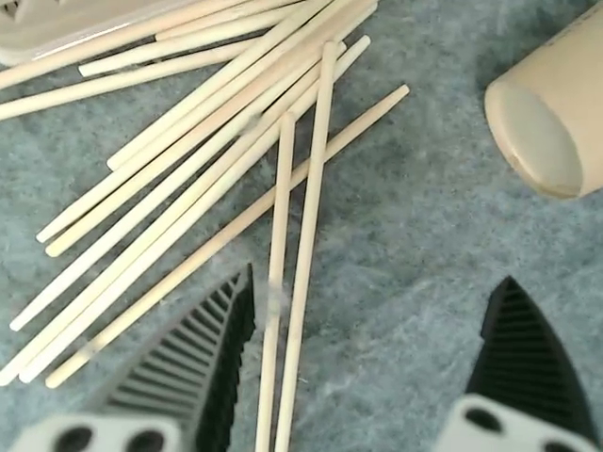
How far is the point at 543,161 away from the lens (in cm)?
16.1

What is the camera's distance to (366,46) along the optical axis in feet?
0.508

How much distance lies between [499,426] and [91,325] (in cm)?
14.8

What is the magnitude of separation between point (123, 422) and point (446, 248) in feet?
0.421

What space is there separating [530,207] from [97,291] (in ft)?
0.543

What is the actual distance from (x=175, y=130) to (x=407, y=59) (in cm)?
8.9

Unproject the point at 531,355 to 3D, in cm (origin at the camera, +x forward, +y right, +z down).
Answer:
(9.1, 4.9, 2.7)

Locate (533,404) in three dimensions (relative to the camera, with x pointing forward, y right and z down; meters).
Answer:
(0.078, 0.043, 0.032)

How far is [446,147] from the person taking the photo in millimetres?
161

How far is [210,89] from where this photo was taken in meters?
0.151

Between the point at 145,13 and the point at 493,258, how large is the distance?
0.158 metres

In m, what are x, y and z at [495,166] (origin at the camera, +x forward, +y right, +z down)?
(0.162, 0.074, -0.024)

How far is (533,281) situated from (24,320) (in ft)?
0.651

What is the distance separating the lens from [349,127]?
0.513 feet

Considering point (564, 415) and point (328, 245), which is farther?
point (328, 245)

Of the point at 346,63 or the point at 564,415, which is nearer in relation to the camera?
the point at 564,415

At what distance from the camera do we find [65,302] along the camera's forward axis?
165 mm

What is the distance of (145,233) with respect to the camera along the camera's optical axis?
15.7cm

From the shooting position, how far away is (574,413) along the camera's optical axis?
7.5 centimetres

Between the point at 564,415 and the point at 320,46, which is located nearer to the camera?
the point at 564,415

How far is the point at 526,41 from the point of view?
157 millimetres
